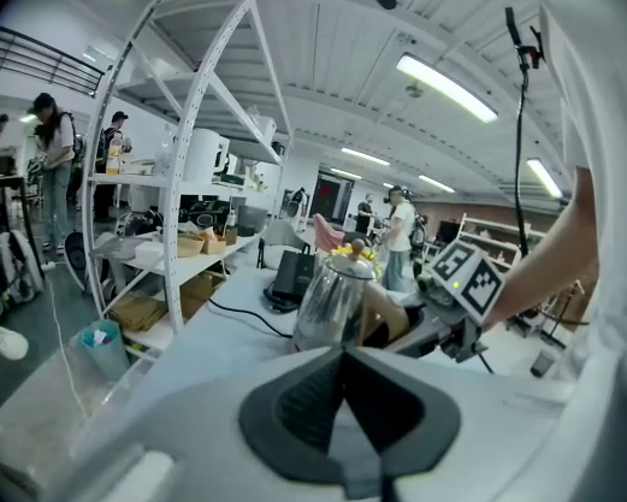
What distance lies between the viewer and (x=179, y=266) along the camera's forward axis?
75.5cm

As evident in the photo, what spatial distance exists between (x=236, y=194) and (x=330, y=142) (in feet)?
13.66

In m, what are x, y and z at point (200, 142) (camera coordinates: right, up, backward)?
(-0.520, 0.487, -0.704)

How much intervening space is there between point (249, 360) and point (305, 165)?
5.42 m

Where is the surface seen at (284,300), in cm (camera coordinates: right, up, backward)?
(-8.0, -13.4, -48.5)

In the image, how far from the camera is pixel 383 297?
0.807ft

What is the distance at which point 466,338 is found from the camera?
6.27 inches

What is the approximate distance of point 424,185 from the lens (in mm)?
4488

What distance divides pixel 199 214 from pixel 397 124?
327.2 centimetres

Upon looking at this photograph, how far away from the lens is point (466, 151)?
2505mm

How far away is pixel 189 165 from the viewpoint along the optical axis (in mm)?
724

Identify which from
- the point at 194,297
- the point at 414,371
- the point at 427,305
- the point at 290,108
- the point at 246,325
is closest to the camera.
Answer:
the point at 414,371

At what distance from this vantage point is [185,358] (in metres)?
0.26

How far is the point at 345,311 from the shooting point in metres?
0.26

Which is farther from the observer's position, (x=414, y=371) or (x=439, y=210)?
(x=439, y=210)

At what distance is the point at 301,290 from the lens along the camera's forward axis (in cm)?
50.4

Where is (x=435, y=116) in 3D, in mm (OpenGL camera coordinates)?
(1781, 2116, -2045)

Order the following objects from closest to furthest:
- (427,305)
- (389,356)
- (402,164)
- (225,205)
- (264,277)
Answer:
(389,356) < (427,305) < (264,277) < (225,205) < (402,164)

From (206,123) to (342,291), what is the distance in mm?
1458

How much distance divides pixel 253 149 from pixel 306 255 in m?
1.50

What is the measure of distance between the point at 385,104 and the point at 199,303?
11.263 feet

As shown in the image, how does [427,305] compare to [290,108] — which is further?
[290,108]

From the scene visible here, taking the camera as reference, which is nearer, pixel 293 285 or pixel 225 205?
pixel 293 285
